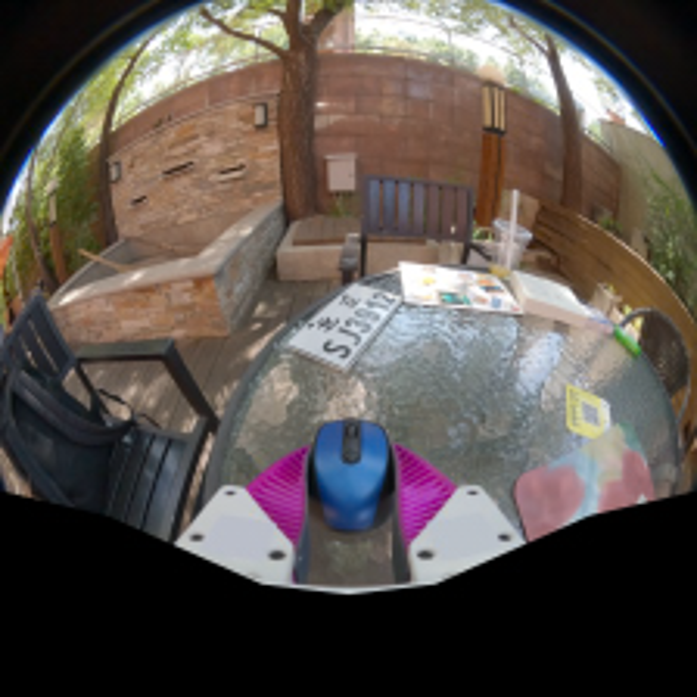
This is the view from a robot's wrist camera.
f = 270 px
Please tell me the depth of the spot at (443, 210) as seen from the camera. -> 3.2 feet
Is the spot at (166, 536) or is the spot at (259, 228) the farther one from the camera? -> The spot at (259, 228)
Guess how far the spot at (250, 306) is from the lens. -> 5.8 feet
Could you work out the distance between the spot at (412, 141) and the spot at (443, 210)? -> 7.6 feet
